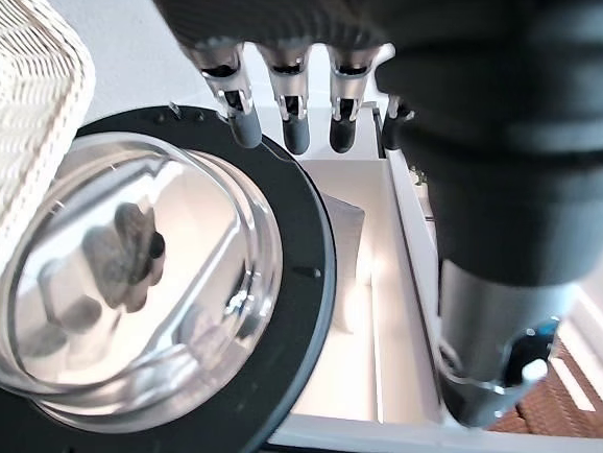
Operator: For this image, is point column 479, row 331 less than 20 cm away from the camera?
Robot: yes
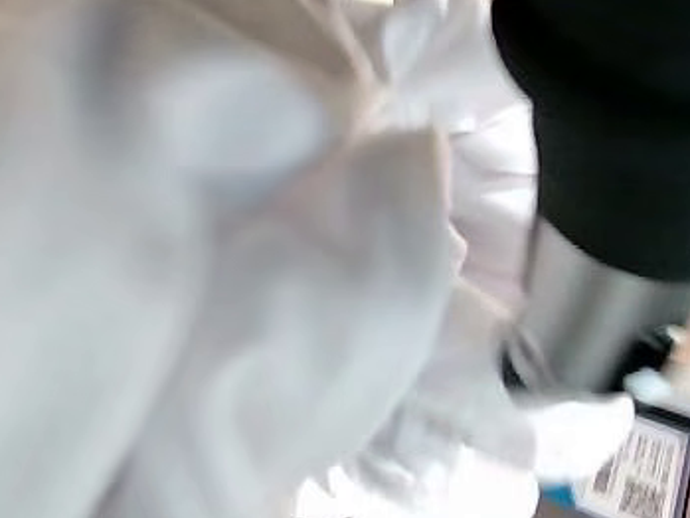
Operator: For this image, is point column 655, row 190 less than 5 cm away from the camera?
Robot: no
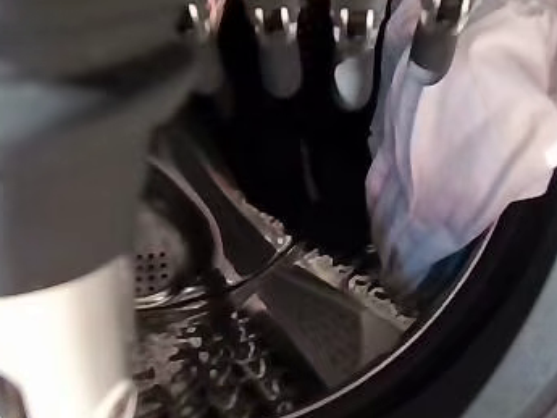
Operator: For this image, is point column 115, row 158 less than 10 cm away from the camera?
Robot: yes
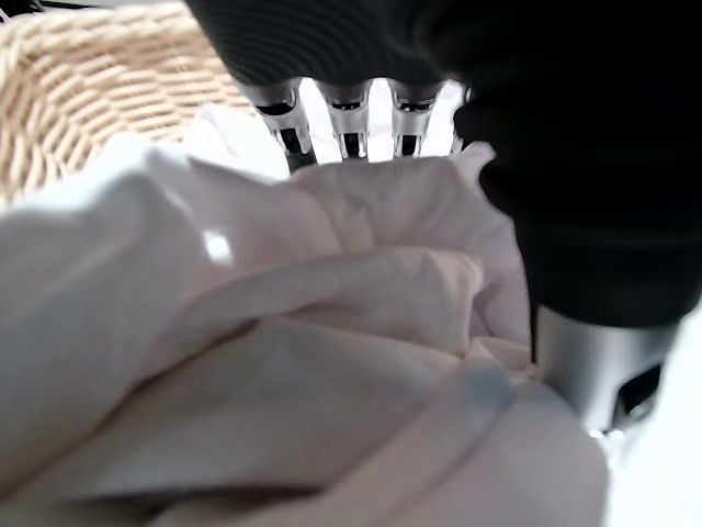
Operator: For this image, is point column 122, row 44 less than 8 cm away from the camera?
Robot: no
